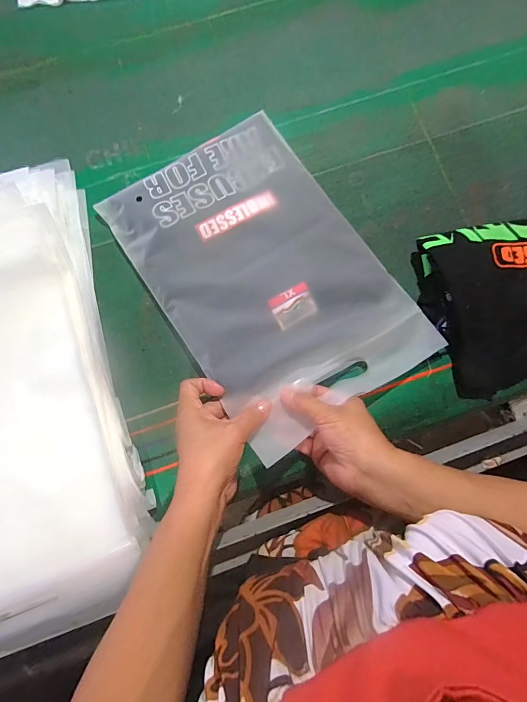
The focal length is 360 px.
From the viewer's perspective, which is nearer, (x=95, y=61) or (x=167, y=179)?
(x=167, y=179)

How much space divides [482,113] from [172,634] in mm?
654

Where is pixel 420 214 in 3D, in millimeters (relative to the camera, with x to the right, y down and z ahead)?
(192, -167, 439)

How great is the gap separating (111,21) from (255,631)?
2.394 feet

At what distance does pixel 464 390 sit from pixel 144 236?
409mm

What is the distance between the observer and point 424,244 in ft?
1.313

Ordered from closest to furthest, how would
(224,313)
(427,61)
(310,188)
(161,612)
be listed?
1. (161,612)
2. (224,313)
3. (310,188)
4. (427,61)

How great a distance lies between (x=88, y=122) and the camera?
46.4cm

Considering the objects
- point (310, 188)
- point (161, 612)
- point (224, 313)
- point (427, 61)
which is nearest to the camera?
point (161, 612)

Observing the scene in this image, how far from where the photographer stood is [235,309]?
1.286ft

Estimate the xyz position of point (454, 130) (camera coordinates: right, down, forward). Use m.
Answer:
(0.245, -0.282, 0.460)

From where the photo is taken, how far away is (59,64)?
1.592 ft

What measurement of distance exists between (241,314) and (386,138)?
0.306 metres

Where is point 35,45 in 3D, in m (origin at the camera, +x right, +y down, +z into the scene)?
(-0.314, -0.422, 0.492)

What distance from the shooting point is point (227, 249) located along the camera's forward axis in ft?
1.320

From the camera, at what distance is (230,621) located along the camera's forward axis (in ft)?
0.896

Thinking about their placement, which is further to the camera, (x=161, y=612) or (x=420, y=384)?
(x=420, y=384)

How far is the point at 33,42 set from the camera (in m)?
0.492

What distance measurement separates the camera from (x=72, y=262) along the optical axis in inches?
16.22

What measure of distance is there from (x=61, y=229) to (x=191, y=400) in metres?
0.264

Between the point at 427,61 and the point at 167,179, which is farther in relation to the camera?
the point at 427,61

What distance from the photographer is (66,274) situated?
0.397 m

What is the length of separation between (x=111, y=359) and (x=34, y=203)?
18.5 cm
